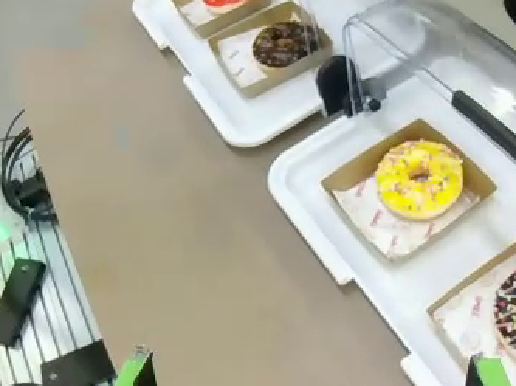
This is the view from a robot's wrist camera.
If a vertical crop line were drawn between the chocolate sprinkled donut at pixel (284, 44) and the yellow donut at pixel (422, 175), which side, right or left, should you keep to retain the chocolate sprinkled donut at pixel (284, 44)?
left
If someone accidentally deleted half the image and the yellow donut at pixel (422, 175) survived, which half went, right or left?
left
Turn the image a quarter turn anticlockwise: which of the chocolate sprinkled donut at pixel (284, 44) or the yellow donut at pixel (422, 175) is then nearer the left-hand edge?
the chocolate sprinkled donut
